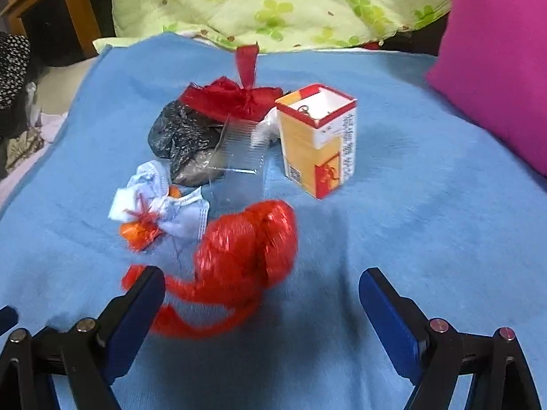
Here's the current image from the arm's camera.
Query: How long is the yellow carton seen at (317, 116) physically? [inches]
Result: Approximately 3.8 inches.
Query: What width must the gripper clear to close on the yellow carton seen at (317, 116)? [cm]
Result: Approximately 6.4 centimeters.
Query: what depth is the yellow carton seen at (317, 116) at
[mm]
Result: Approximately 180 millimeters.
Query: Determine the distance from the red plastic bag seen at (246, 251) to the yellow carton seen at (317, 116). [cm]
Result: Approximately 10.3 centimeters.
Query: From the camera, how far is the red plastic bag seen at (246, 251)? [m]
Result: Approximately 0.161 meters.
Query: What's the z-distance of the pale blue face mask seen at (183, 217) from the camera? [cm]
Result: Approximately 20.9 centimeters.
